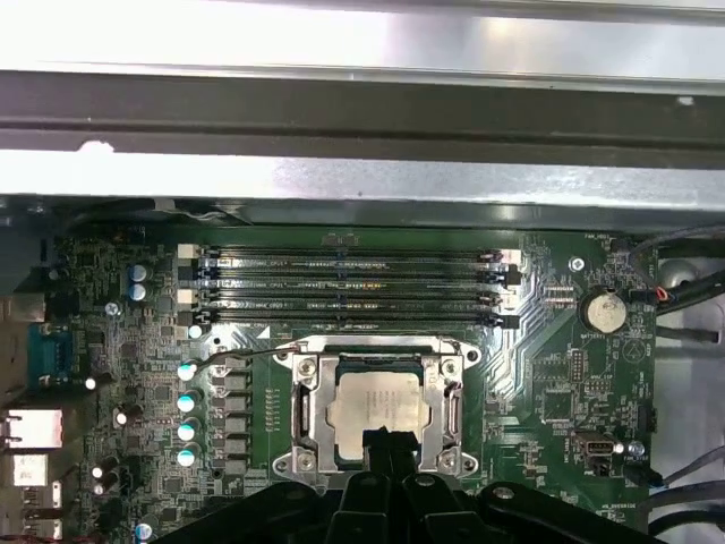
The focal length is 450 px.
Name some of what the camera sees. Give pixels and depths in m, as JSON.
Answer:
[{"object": "cpu", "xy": [383, 406], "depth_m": 0.219}]

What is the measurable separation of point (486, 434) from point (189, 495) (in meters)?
0.15

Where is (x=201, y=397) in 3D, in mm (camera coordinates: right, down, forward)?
(-81, 60, 223)

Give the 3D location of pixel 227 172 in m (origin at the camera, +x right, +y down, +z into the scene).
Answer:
(-0.022, -0.017, 0.071)

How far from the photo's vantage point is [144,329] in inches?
8.72

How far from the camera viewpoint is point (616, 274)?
232mm

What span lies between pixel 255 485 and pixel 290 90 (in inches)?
8.29

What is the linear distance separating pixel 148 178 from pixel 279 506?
79mm

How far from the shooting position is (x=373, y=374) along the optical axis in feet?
0.72

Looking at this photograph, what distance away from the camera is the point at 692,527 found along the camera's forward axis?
9.90 inches

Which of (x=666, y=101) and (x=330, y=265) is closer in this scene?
(x=666, y=101)

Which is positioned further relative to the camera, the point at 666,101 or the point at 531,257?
the point at 531,257

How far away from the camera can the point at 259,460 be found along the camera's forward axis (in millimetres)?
226

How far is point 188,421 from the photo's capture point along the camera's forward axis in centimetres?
21.9

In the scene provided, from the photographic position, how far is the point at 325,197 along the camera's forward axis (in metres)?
0.07

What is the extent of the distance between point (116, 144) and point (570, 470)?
0.25m

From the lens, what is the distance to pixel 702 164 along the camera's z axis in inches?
3.00

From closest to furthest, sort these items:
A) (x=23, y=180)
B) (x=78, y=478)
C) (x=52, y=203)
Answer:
(x=23, y=180)
(x=52, y=203)
(x=78, y=478)
